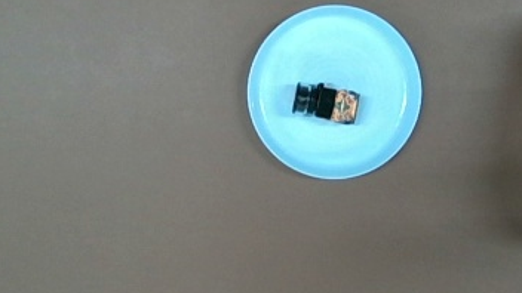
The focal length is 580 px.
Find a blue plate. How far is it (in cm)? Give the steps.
Pixel: (334, 45)
Edges: (334, 5), (334, 178)
Size in the image = 178 - 5 = 173 px
Physical size ~ 18.6 cm
Depth = focal length * physical size / size in the image = 580 * 18.6 / 173 = 62.4 cm
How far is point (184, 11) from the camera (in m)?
0.62
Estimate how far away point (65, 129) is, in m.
0.63
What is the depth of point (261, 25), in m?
0.63
